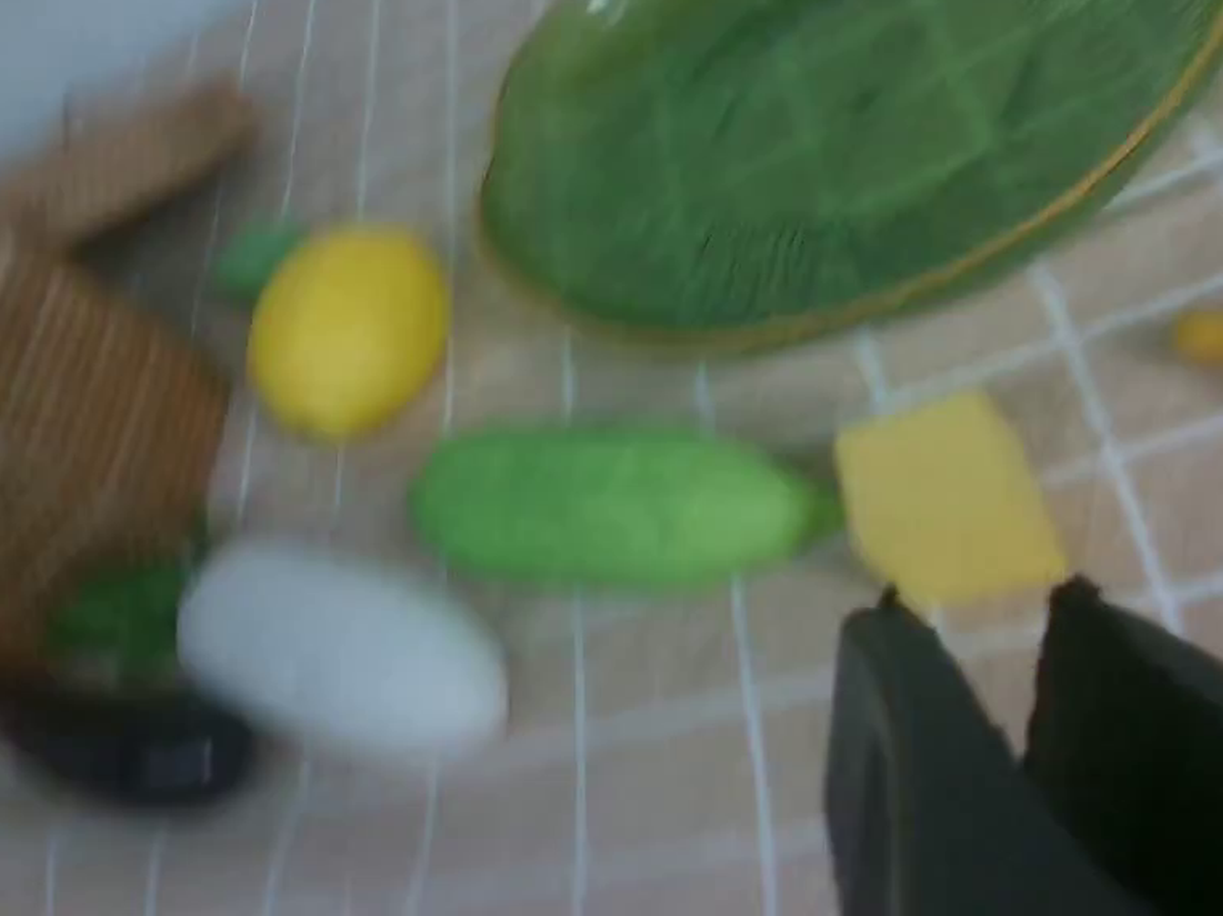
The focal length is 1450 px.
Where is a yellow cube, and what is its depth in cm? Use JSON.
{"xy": [942, 498], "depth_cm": 33.4}
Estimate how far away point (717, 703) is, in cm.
36.0
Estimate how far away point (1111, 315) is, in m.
0.357
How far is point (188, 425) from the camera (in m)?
0.529
